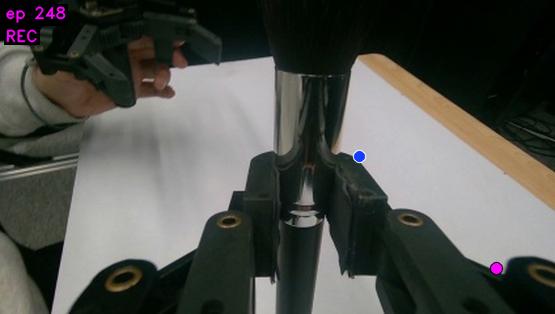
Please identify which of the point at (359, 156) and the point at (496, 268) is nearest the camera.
point at (496, 268)
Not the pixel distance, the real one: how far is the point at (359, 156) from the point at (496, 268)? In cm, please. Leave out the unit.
18.0
